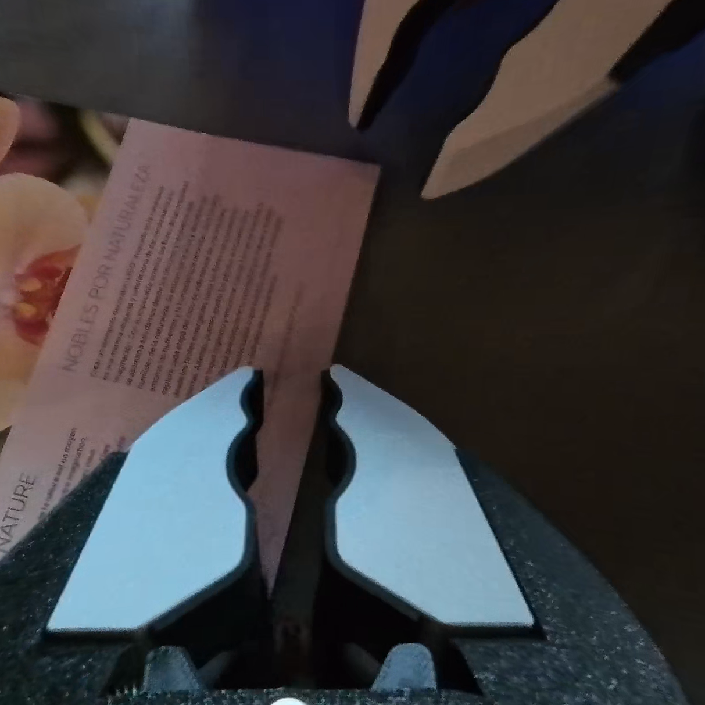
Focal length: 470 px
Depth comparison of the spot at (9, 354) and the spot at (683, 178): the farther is the spot at (683, 178).
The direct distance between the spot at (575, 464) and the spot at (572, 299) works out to 2 inches.
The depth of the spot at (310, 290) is 6 inches.
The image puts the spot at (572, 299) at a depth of 6 inches.
